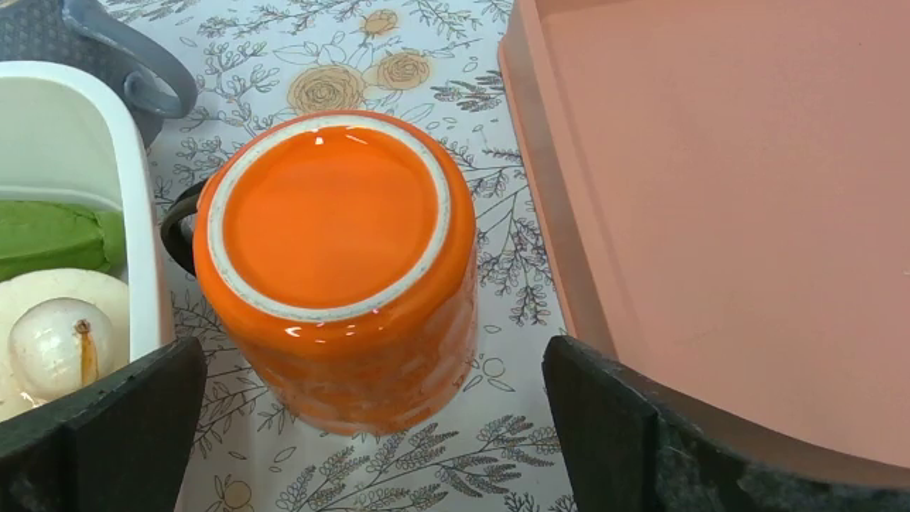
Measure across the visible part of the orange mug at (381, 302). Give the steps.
Actual size ≈ 10.9 cm
Opposite edges: (259, 136), (450, 396)
Size in pixels = √((450 − 259)² + (396 − 136)²) = 323 px
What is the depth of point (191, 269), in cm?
23.5
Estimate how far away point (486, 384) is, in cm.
23.2
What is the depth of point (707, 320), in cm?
22.0
